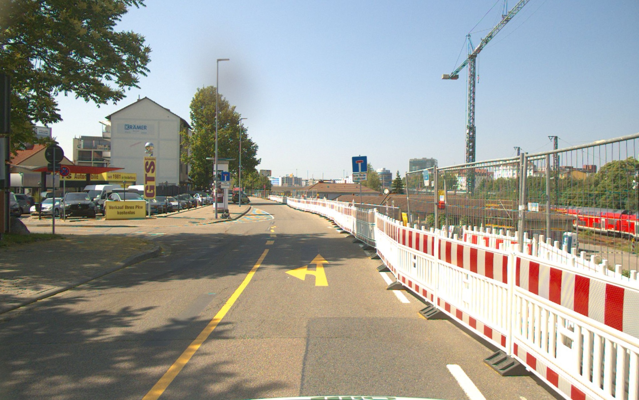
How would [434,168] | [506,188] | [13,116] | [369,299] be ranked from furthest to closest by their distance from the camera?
[13,116] > [434,168] > [369,299] > [506,188]

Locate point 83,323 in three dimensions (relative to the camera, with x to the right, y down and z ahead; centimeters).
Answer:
(-314, 157, 701)

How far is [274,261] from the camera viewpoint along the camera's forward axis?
13.0 m

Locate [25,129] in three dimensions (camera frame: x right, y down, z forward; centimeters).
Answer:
(-1025, -219, 1842)

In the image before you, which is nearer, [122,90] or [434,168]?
[434,168]

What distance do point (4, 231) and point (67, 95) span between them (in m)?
6.94

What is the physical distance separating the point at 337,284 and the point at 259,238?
1005cm

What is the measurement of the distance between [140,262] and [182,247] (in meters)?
3.41

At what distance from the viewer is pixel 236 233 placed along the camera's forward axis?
22454 mm

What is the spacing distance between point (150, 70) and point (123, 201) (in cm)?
1704

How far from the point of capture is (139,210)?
1339 inches

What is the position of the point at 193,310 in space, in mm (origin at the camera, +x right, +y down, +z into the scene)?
(-1863, 1540, 7645)

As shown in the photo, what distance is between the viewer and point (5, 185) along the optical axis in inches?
582

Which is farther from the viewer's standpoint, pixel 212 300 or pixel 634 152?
pixel 212 300

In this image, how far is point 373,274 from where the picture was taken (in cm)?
1078

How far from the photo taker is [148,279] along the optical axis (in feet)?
35.1

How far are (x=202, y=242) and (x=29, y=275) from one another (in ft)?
27.1

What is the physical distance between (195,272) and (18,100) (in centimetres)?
888

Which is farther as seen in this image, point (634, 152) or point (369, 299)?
point (369, 299)

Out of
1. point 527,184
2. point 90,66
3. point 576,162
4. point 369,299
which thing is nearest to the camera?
point 576,162

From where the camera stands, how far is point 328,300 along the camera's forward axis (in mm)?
8215

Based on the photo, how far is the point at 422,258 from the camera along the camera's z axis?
26.0ft

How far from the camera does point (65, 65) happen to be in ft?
58.1
